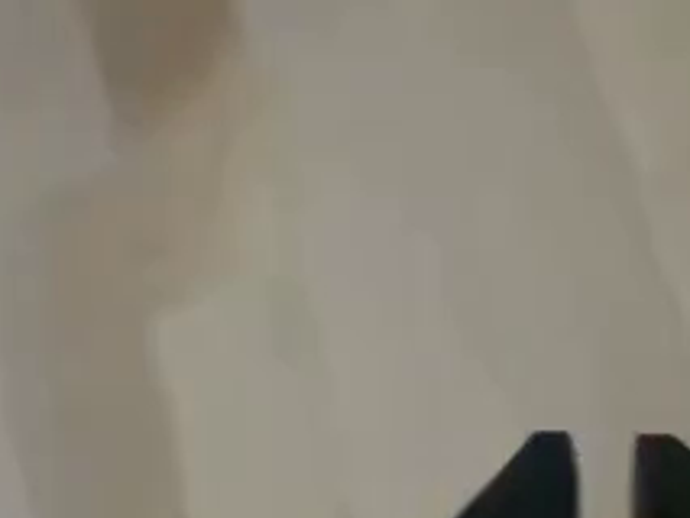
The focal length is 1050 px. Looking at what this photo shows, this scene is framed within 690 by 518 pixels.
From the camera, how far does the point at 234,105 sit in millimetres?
309

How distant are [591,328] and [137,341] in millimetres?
129

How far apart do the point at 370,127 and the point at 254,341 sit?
0.066 metres

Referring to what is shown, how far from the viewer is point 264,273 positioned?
0.293m

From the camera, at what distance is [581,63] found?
26.7 centimetres

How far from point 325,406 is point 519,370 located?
5.3 centimetres

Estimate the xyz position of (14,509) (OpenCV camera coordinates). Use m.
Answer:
(-0.091, 0.071, 0.310)

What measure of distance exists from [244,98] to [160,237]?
0.046 meters

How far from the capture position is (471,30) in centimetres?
28.3

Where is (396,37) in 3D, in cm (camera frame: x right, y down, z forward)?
(1.5, -6.1, 29.2)

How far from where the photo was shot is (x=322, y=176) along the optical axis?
0.292 m

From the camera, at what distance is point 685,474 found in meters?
0.094

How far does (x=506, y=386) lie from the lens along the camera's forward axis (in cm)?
25.7

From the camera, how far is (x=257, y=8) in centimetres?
31.3

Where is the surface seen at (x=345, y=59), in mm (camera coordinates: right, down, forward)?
(1, -55, 297)

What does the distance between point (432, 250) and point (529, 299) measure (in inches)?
1.17

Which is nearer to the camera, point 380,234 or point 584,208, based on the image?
point 584,208

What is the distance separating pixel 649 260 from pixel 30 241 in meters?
0.184

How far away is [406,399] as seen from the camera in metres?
0.267
